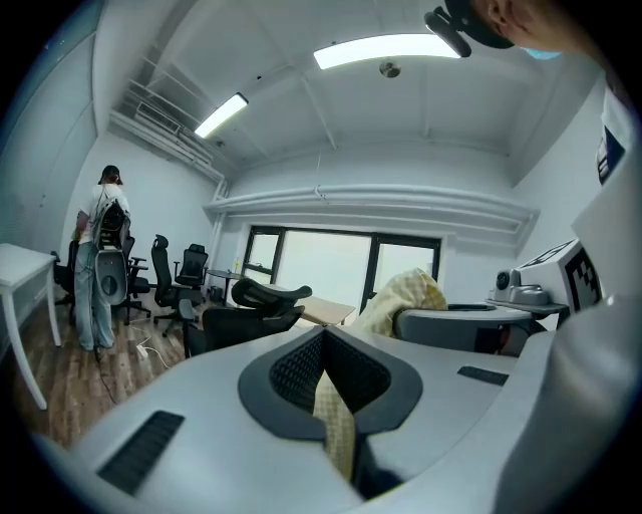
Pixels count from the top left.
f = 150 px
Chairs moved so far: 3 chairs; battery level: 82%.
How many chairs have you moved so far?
3 chairs
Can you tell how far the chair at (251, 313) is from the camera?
0.58 metres
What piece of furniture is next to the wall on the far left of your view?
A white table is next to the wall on the far left.
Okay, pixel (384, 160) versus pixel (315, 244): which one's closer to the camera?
pixel (384, 160)
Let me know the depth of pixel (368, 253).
2.31 metres
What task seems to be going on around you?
Possibly handling a yellow checked cloth
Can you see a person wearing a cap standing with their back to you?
Yes, a person in a dark cap is standing on the left, facing away.
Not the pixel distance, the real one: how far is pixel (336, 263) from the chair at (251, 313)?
2.01 metres
